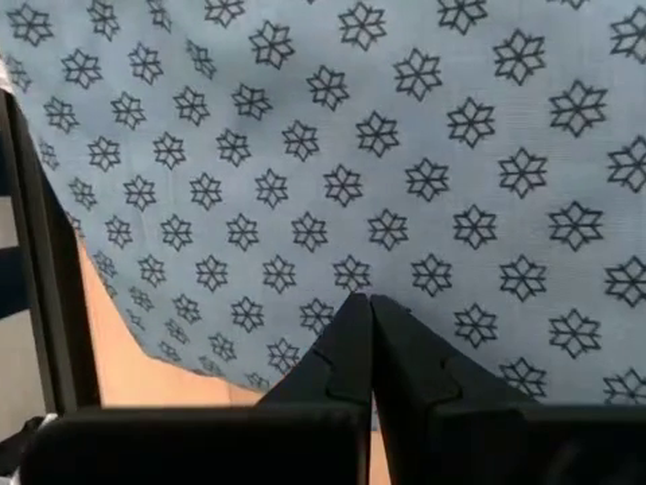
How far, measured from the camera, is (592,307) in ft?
0.295

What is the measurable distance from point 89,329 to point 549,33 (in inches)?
8.23

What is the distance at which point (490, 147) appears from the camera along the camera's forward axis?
0.294 feet

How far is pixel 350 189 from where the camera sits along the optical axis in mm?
104

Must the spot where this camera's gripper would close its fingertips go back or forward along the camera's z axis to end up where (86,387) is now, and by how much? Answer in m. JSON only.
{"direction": "forward", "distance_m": 0.096}

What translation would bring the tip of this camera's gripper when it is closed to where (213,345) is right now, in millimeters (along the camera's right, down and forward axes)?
(-45, 13, 22)

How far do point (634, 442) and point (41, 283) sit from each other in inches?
9.04

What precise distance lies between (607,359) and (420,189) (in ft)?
0.175

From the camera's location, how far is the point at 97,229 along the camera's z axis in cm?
13.3

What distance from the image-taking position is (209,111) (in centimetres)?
11.1

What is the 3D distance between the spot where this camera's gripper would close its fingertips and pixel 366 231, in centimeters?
2.1

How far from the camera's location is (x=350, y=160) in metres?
0.102

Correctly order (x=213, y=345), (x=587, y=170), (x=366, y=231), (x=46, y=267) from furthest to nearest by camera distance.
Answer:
(x=46, y=267)
(x=213, y=345)
(x=366, y=231)
(x=587, y=170)

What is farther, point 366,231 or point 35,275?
point 35,275

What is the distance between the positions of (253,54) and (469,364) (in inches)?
3.13

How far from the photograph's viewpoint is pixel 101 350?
0.200 m

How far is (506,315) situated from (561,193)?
2.9 centimetres

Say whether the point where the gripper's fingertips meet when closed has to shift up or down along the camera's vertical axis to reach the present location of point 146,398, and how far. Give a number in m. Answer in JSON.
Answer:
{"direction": "down", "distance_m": 0.052}

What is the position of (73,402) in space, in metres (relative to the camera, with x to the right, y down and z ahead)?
(-0.116, 0.074, 0.204)

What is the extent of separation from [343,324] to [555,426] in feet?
0.176

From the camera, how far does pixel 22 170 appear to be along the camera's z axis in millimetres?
195

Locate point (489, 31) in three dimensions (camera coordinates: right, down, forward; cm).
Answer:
(3.2, -4.1, 8.3)

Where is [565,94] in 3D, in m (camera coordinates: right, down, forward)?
(0.047, -0.028, 0.082)

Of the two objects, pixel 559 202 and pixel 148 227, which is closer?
pixel 559 202

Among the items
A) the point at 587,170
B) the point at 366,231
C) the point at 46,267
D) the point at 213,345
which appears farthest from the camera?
the point at 46,267

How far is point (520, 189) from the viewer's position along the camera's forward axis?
0.089 metres

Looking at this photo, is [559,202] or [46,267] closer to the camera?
[559,202]
